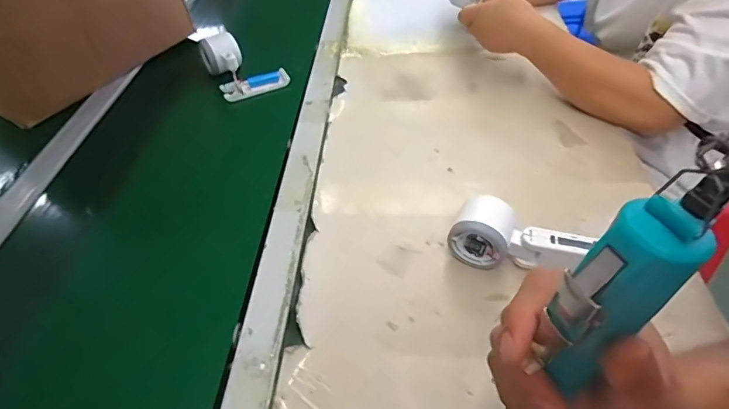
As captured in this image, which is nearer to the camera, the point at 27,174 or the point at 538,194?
the point at 538,194

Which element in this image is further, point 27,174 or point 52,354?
point 27,174

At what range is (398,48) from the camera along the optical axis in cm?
75.8

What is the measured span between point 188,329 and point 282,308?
9.93 inches

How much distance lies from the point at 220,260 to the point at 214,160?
177mm

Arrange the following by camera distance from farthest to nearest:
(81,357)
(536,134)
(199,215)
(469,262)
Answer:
(199,215), (536,134), (81,357), (469,262)

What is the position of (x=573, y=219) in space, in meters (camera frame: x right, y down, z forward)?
(0.233, 0.017, 0.483)

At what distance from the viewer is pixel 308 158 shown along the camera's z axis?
1.866 feet

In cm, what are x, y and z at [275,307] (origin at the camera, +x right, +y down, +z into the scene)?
(-8.6, 10.0, 42.0)

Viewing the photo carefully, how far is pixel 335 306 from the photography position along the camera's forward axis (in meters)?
0.42

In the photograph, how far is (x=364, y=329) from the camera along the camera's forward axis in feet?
1.32

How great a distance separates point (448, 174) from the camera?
545mm

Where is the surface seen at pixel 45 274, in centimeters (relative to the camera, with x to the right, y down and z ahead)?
(-39.6, 8.7, 53.7)

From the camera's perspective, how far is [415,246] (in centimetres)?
46.9

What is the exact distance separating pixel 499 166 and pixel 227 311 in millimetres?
438

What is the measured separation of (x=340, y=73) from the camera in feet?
2.33

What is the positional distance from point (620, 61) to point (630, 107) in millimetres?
61

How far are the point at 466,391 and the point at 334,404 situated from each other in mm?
111

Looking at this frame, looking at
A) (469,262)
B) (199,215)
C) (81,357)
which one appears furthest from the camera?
(199,215)

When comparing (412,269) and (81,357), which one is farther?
(81,357)

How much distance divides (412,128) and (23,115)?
22.14 inches

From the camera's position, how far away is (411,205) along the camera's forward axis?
50.7cm

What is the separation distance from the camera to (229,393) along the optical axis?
36.4 centimetres
